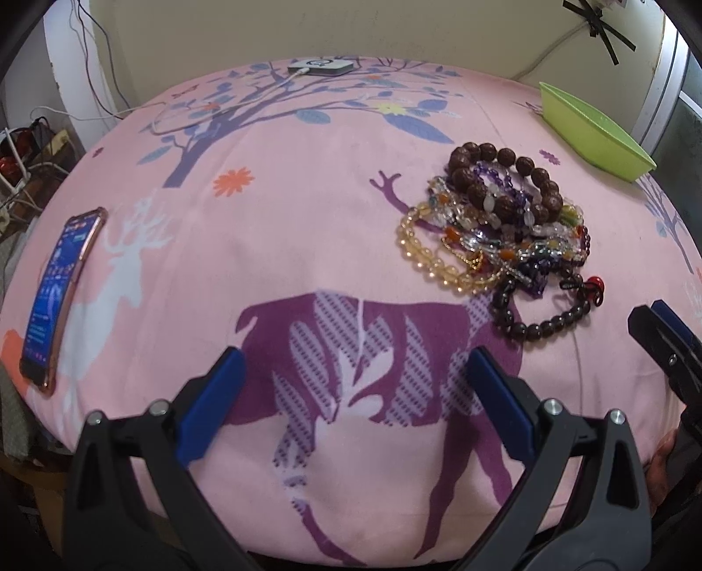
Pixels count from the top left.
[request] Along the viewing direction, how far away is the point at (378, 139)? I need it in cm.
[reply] 20.0
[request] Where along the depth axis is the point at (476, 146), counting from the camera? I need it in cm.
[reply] 17.9
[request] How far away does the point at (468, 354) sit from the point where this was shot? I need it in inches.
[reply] 4.5
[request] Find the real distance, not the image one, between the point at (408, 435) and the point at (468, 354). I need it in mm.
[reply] 46
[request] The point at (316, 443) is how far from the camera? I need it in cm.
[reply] 9.5
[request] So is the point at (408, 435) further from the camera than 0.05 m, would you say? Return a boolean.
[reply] true
